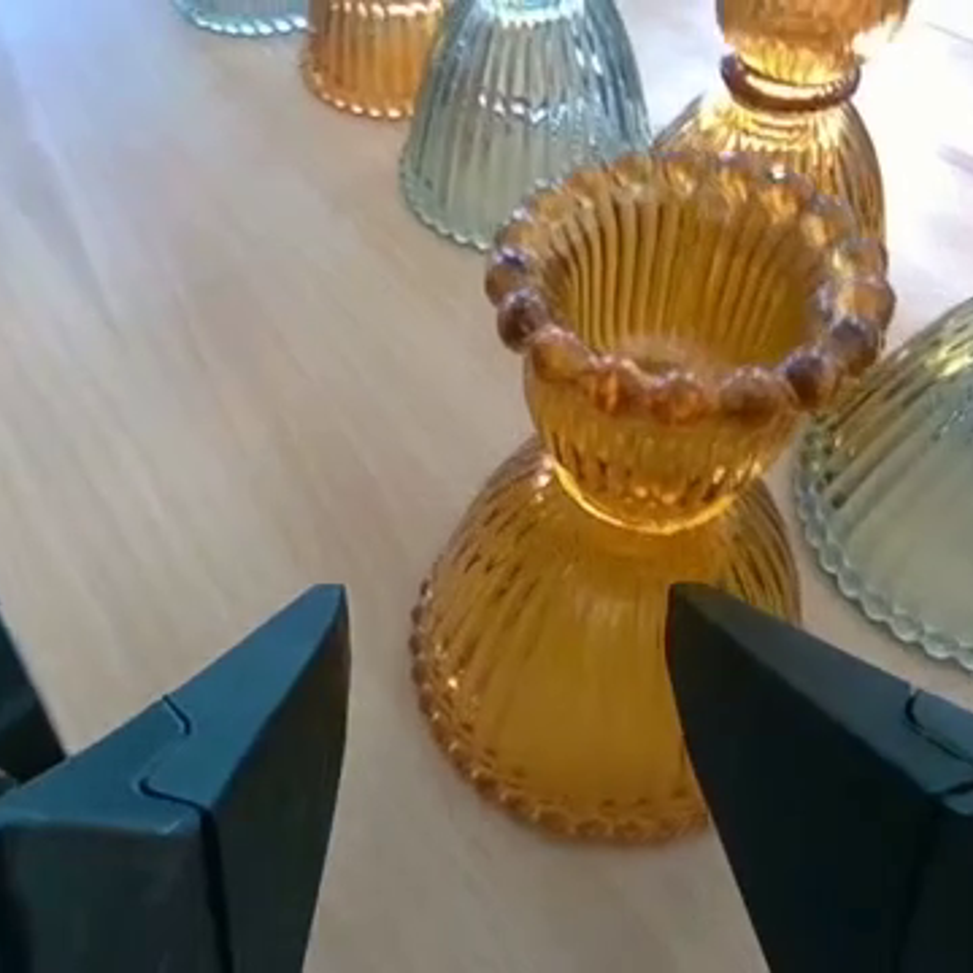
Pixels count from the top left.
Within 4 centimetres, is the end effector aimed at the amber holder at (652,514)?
yes
